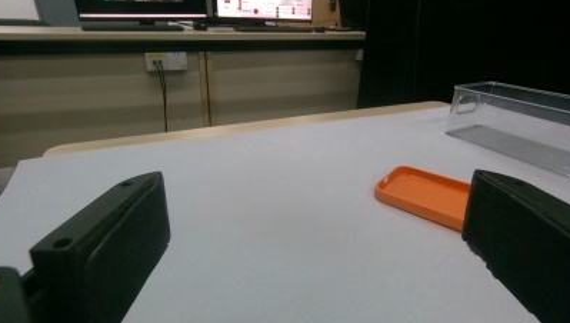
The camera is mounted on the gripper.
Along the camera's viewing axis, the rounded case located at (423,196) is 30.2 cm out.
From the lens, the long beige counter located at (196,77) is about 141.3 cm away.
The z-distance from the camera to the wall socket located at (166,60) is 130.6 cm.
The spot at (379,7) has a depth from the camera of 131.7 cm.
The range from the camera to the spot at (149,15) is 154.6 cm.
A straight line from the long beige counter located at (196,77) to the rounded case located at (423,196) would be 130.4 cm long.
Between the spot at (379,7) and the wall socket located at (166,60), the distance is 93.3 cm.
From the viewpoint of this photo, the spot at (349,146) is 41.2 cm away.
